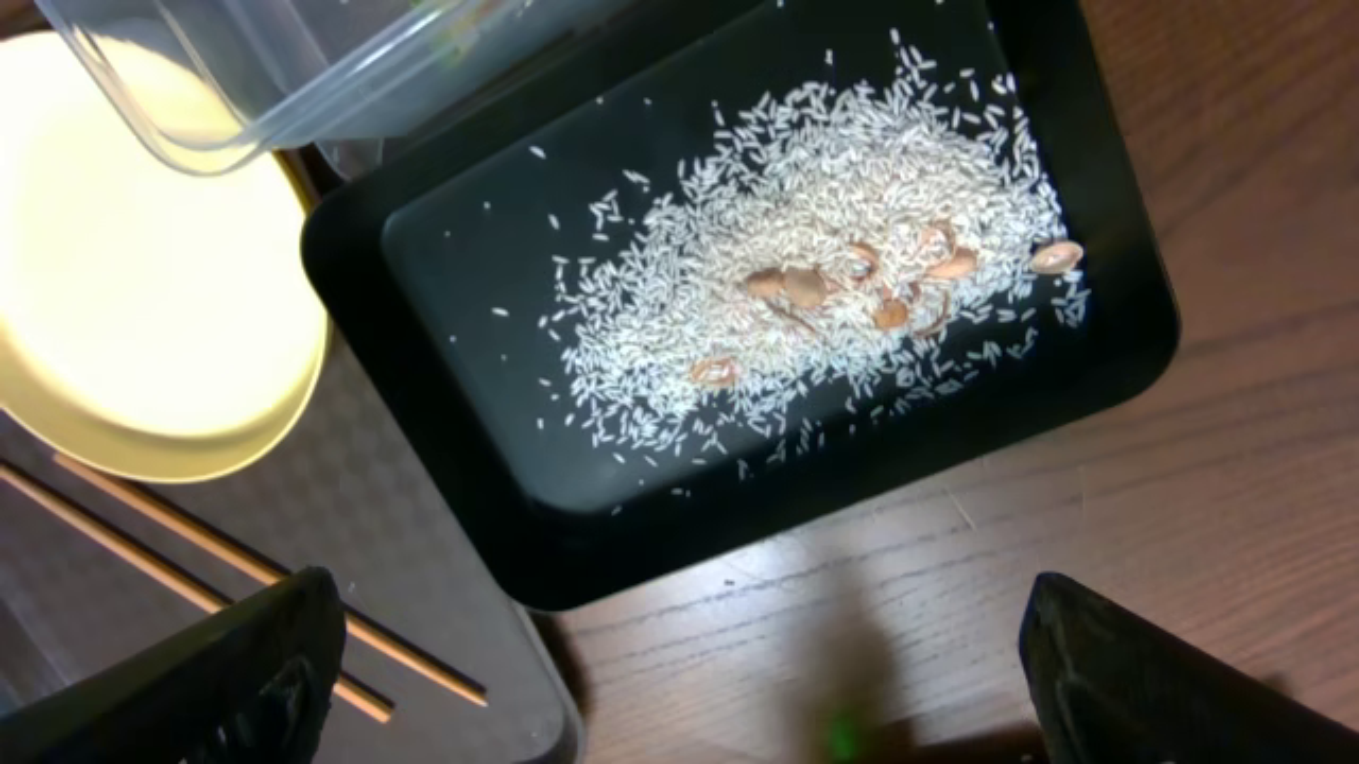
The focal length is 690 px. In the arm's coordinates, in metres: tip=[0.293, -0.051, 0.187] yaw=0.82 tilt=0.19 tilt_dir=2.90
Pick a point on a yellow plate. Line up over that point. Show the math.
Yellow plate: pixel (166, 327)
Where the gripper would land: (720, 340)
Gap right in the picture ≈ -0.248 m
Gap up in the picture ≈ -0.001 m
Picture right, in the arm's axes = (cos(yaw), sin(yaw)) = (cos(0.82), sin(0.82)) = (0.682, 0.731)
Picture up, in the arm's axes = (-sin(yaw), cos(yaw)) = (-0.731, 0.682)
Move = gap right × picture right + gap up × picture up = -0.248 × (0.682, 0.731) + (-0.001) × (-0.731, 0.682) = (-0.168, -0.182) m
Target = tip + move = (0.293, -0.051) + (-0.168, -0.182) = (0.125, -0.233) m
Distance to move = √((-0.168)² + (-0.182)²) = 0.248 m
Lined up before moving (within 0.02 m)? 0.248 ≥ 0.02, so no
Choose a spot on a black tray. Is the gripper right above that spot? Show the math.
Black tray: pixel (417, 257)
Where the gripper would land: (720, 340)
Gap right in the picture ≈ -0.126 m
Gap up in the picture ≈ 0.031 m
Picture right, in the arm's axes = (cos(yaw), sin(yaw)) = (cos(0.82), sin(0.82)) = (0.682, 0.731)
Picture up, in the arm's axes = (-sin(yaw), cos(yaw)) = (-0.731, 0.682)
Move = gap right × picture right + gap up × picture up = -0.126 × (0.682, 0.731) + 0.031 × (-0.731, 0.682) = (-0.109, -0.071) m
Target = tip + move = (0.293, -0.051) + (-0.109, -0.071) = (0.184, -0.122) m
Distance to move = √((-0.109)² + (-0.071)²) = 0.130 m
Lined up (within 0.02 m)? 0.130 ≥ 0.02, so no
